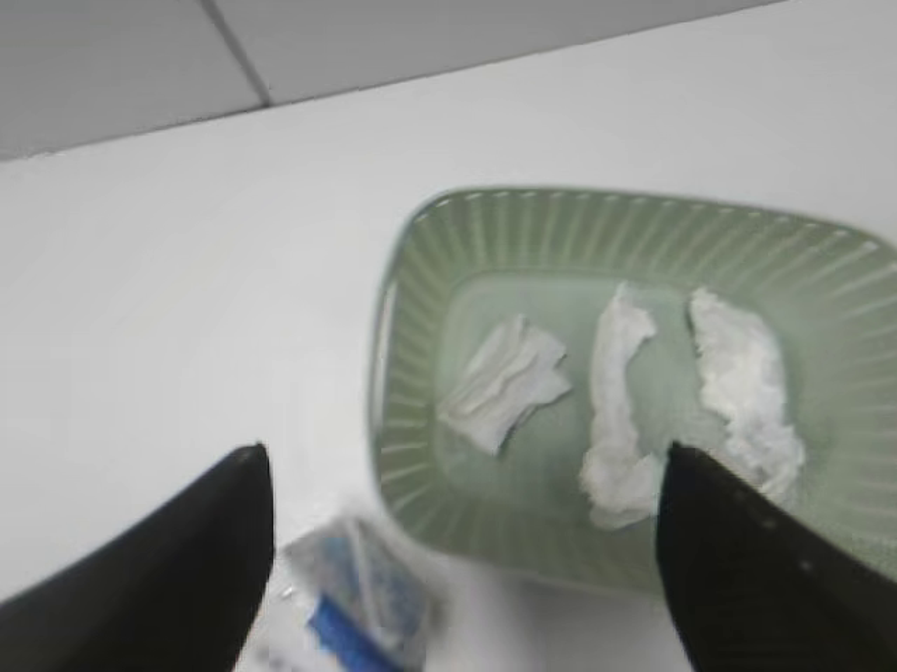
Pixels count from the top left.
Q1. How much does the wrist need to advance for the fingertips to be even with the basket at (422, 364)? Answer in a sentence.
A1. The along-axis distance from the fingertips to the basket at (422, 364) works out to 20.7 centimeters.

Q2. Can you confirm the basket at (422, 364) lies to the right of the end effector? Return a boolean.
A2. False

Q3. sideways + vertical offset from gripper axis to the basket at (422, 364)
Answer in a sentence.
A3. To center the basket at (422, 364) on the tool axis, the gripper moves 1.8 centimeters to the left and 6.8 centimeters down.

